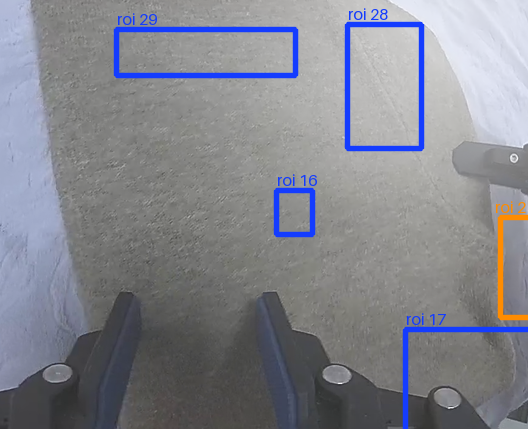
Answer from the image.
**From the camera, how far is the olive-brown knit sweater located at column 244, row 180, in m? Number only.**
0.162

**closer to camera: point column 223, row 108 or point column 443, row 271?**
point column 223, row 108

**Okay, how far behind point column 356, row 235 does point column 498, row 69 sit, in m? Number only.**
0.127

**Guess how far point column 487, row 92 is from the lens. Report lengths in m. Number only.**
0.279

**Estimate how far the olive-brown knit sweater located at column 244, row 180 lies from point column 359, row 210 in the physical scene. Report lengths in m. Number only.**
0.060

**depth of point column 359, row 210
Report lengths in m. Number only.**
0.180

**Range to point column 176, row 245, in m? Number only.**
0.146

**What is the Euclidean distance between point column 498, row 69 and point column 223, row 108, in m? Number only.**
0.310

